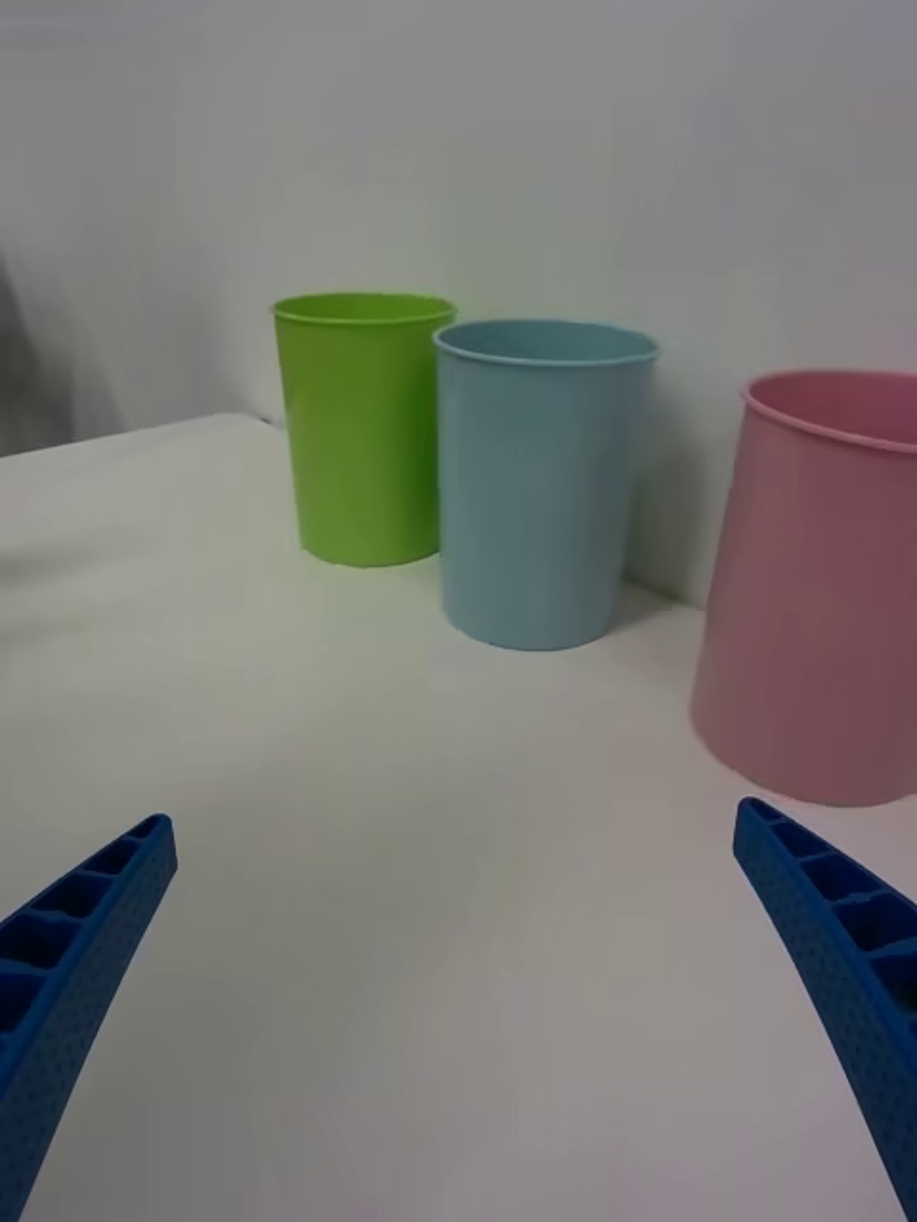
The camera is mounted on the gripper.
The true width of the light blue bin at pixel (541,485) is 14.1 centimetres.
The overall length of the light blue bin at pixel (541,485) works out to 26.6 centimetres.
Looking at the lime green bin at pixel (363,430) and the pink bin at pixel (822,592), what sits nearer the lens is the pink bin.
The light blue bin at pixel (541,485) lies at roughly 51.7 centimetres from the camera.
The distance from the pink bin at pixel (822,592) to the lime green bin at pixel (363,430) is 39.2 centimetres.
